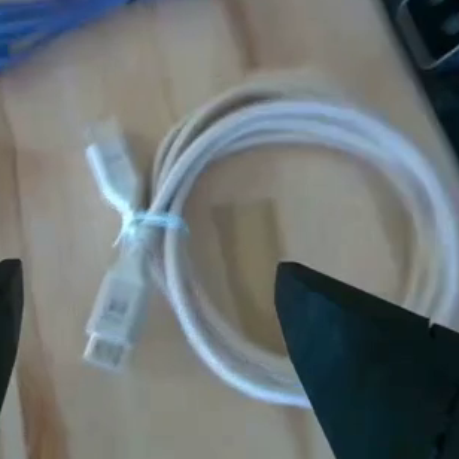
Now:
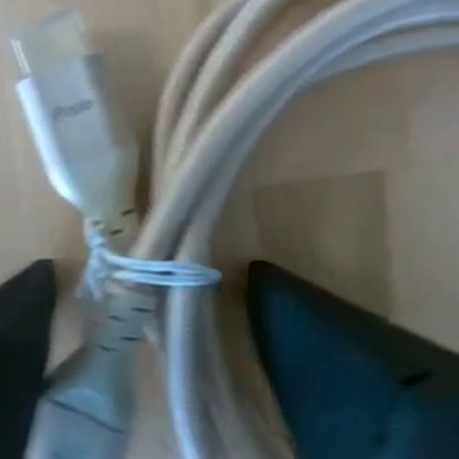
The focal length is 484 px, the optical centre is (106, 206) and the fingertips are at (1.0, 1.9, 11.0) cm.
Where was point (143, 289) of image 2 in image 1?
[152, 228]
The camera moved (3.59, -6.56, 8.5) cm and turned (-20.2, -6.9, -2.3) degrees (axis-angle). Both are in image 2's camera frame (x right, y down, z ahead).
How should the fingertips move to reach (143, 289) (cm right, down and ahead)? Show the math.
In image 1: (152, 228)
Lens distortion: small
With the camera's turn undone = (152, 228) rotated by (20.2, 6.9, 2.3) degrees = (219, 54)
Shift in y = 54 - 289 = -235 px
Pixels from centre = 54 - 206 = -152 px
Depth = (focal length * move down - pixels from centre * move ahead) / shift = (484 * (-6.56) - (-152) * 8.5) / (-235) = (-3175.04 - (-1292)) / (-235) = -1883.04 / (-235) = 8.0 cm
Right of the camera = (x - centre x) * depth / focal length = (143 - 106) * 8.0 / 484 = 0.6 cm
Down from the camera = (y - centre y) * depth / focal length = (289 - 206) * 8.0 / 484 = 1.4 cm
From the fingertips = (right, down, depth) - fingertips = (0.6, 1.4, 8.0) - (1.0, 1.9, 11.0) = (-0.4, -0.5, -3.0) cm
Between the fingers? maybe
